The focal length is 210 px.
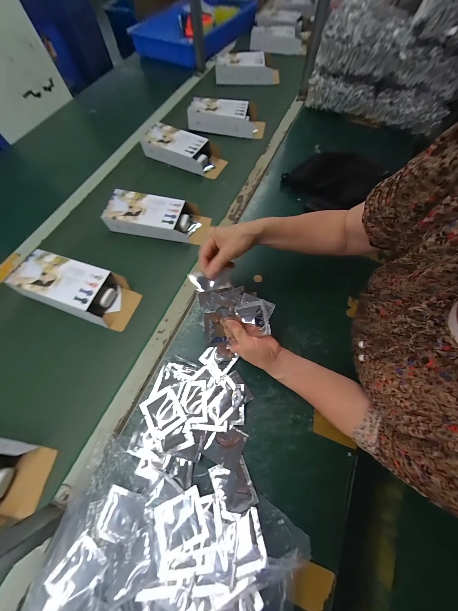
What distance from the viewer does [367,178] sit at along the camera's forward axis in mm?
565

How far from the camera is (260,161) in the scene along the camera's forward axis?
696mm

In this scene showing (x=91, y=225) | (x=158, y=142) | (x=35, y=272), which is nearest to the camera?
(x=35, y=272)

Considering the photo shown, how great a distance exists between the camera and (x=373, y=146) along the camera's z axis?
0.793 meters

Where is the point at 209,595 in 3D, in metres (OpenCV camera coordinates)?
(-0.027, 0.389, 0.284)

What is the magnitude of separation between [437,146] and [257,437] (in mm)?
464

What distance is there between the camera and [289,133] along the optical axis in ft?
2.602

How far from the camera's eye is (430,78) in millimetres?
661

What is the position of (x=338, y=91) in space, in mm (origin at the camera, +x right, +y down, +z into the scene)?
(415, -808, 798)

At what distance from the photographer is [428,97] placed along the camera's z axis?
0.679m

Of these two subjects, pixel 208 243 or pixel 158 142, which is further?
pixel 158 142

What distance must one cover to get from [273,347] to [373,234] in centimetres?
24.6

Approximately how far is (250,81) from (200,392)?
1.283m

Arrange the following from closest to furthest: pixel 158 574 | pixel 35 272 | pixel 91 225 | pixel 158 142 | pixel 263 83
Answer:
pixel 158 574 → pixel 35 272 → pixel 158 142 → pixel 91 225 → pixel 263 83

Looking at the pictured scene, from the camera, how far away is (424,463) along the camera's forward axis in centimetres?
23.8

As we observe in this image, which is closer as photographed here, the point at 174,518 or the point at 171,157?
the point at 174,518

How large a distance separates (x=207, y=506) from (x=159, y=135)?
3.014ft

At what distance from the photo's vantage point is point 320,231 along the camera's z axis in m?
0.410

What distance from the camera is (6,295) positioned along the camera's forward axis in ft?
1.670

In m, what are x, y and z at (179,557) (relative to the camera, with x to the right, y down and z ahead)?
(-0.071, 0.361, 0.302)

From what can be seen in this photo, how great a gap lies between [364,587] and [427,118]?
1.669 metres

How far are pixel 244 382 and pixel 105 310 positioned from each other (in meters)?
0.347

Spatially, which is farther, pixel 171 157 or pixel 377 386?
pixel 171 157
